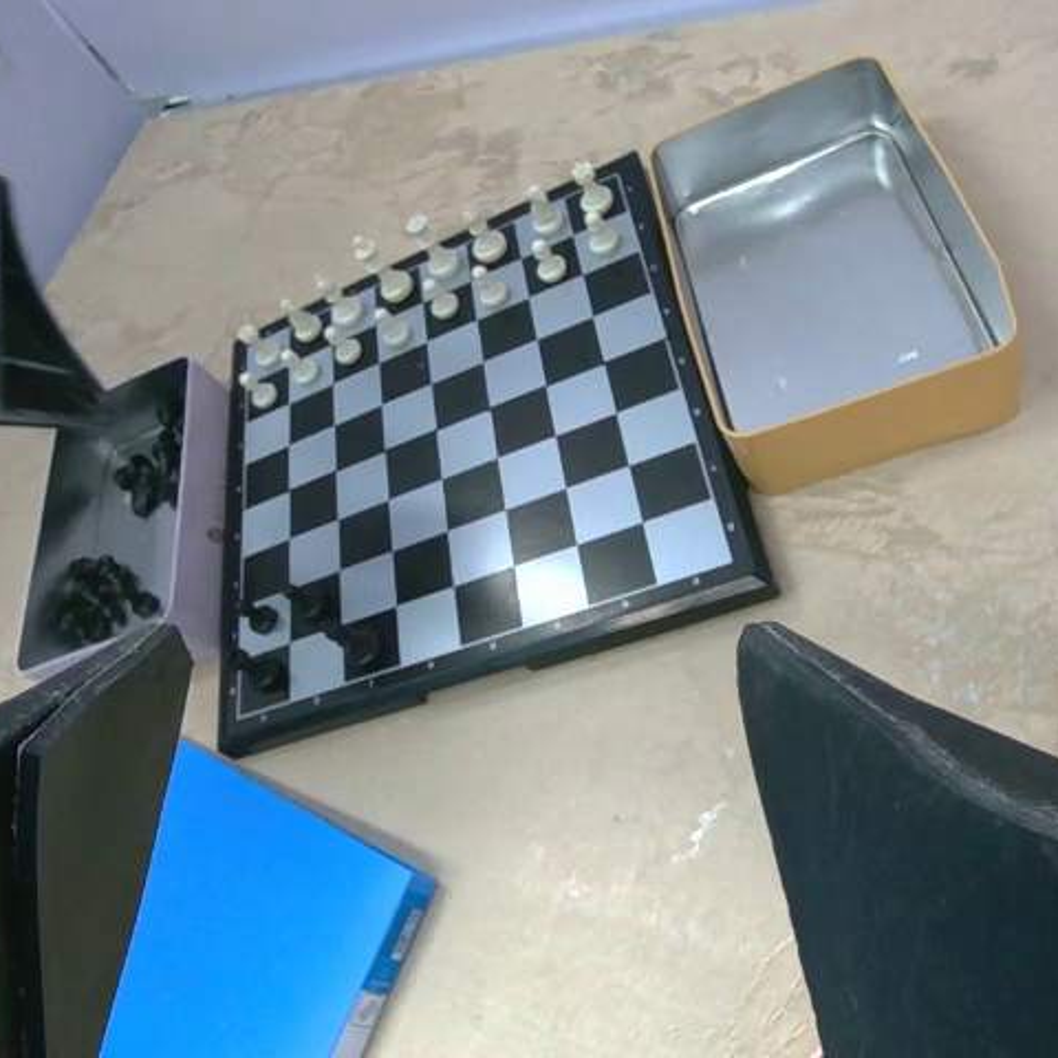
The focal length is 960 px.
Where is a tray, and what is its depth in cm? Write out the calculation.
Pixel: (838, 274)
Edges: (688, 316), (978, 226)
Span in pixels = √((978 - 688)² + (316 - 226)²) = 304 px
Physical span ≈ 13.1 cm
Distance = focal length × physical span / span in pixels = 960 × 13.1 / 304 = 41.4 cm
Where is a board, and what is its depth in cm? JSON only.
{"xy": [488, 483], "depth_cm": 47.4}
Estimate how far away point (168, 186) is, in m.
0.80
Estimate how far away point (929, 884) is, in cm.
8.9
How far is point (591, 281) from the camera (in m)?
0.50
